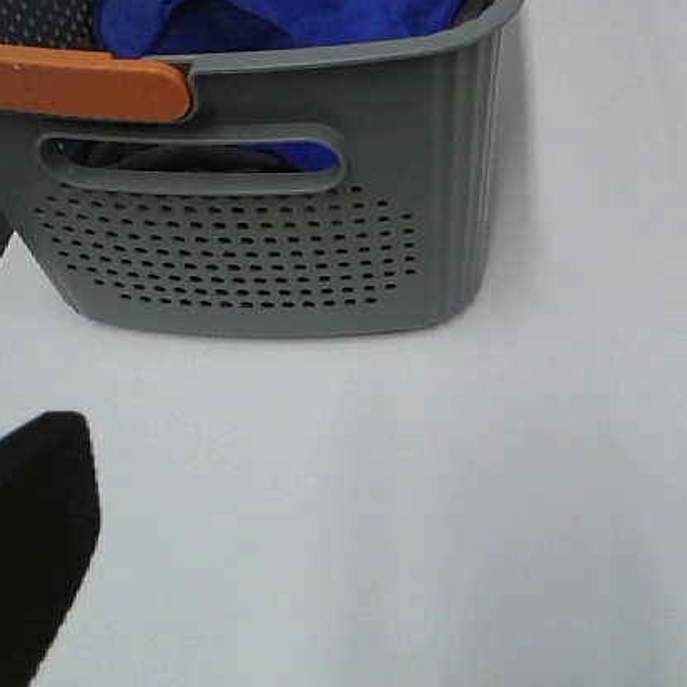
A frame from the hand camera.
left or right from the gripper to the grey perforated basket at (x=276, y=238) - Left
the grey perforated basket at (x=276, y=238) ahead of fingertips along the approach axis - 241 mm
